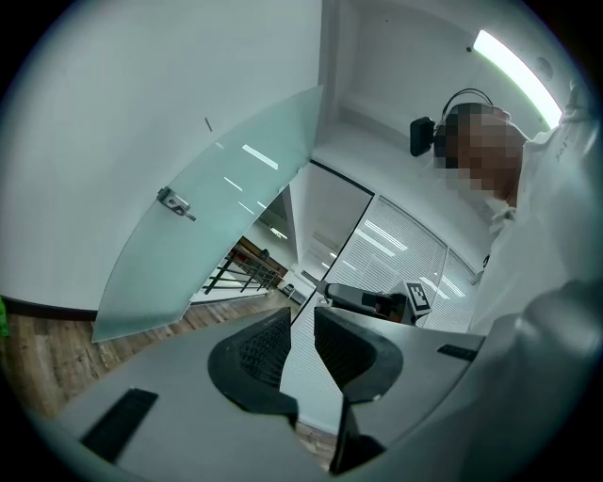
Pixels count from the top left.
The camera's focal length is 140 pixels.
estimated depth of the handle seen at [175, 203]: 1.7 ft
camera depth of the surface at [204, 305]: 5.5 ft
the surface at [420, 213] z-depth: 4.5 ft
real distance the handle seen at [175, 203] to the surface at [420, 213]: 7.1 ft
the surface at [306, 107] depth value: 2.9 ft
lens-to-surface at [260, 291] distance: 14.8 ft
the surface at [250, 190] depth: 3.4 ft
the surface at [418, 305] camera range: 0.6 ft
